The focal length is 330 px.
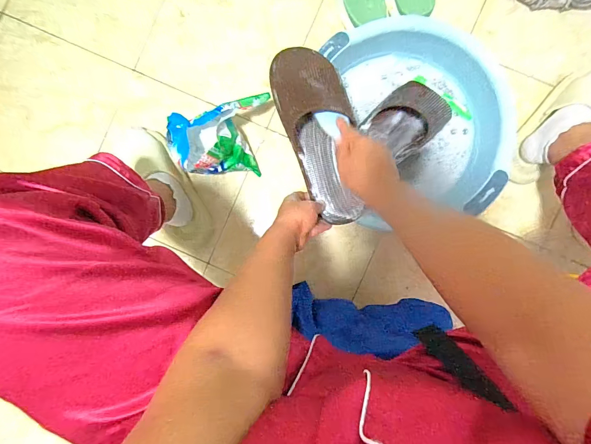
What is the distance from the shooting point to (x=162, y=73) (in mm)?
720

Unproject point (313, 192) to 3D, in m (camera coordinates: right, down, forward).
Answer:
(0.030, -0.048, 0.549)

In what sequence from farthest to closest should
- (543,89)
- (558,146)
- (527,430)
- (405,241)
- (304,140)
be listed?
(543,89)
(558,146)
(304,140)
(405,241)
(527,430)

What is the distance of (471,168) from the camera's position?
2.086 feet

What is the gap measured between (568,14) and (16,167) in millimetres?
1214

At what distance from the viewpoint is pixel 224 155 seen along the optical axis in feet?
2.067

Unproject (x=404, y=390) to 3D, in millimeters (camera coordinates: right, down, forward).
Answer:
(90, 139, 277)

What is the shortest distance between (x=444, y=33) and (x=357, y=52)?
15.2 centimetres

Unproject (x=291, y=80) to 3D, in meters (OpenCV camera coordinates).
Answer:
(-0.005, -0.211, 0.500)

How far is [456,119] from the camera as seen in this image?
64.1cm

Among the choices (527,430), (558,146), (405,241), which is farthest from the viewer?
(558,146)

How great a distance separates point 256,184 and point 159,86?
29.8 centimetres

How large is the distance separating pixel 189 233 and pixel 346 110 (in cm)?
39.7

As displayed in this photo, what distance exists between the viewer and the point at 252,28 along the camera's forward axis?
69.9cm

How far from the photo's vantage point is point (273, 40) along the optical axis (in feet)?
2.278

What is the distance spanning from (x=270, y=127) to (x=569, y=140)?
0.547 meters

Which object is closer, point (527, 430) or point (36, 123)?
point (527, 430)

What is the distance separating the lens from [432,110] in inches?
22.88

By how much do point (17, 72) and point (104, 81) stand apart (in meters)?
0.190

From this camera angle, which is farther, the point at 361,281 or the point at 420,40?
the point at 361,281

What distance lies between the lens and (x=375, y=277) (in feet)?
2.319

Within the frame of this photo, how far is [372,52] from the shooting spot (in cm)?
62.5

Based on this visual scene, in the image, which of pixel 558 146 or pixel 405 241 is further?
pixel 558 146
